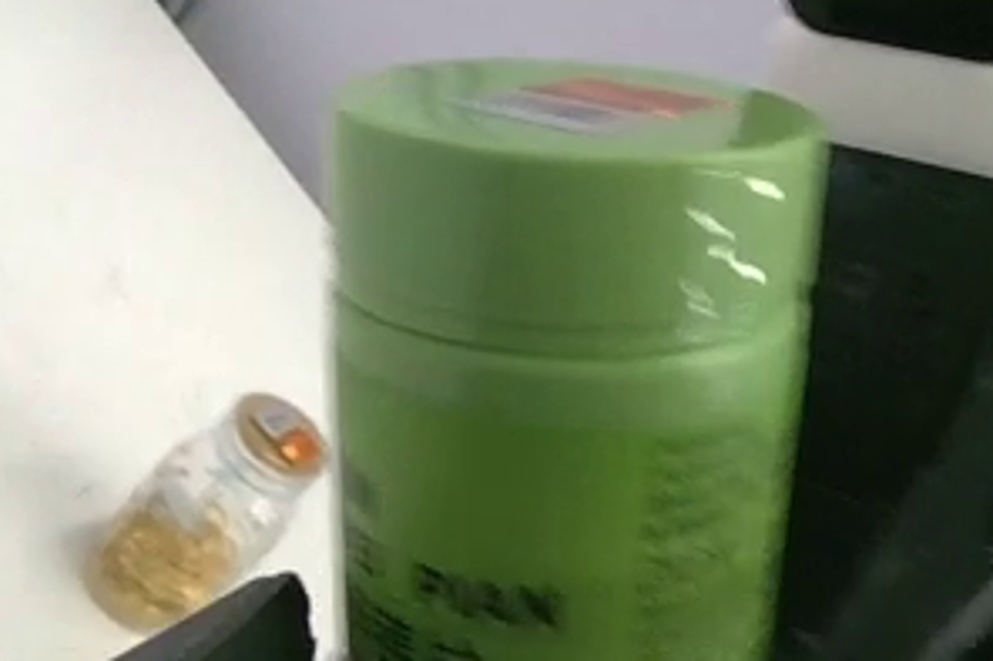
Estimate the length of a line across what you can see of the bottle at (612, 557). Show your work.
Physical size ≈ 4.6 cm
Edges: (339, 535), (780, 572)
Size in the image = √((780 − 339)² + (572 − 535)²) = 443 px
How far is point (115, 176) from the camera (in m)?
0.660
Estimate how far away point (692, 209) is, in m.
0.110
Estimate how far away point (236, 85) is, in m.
0.862
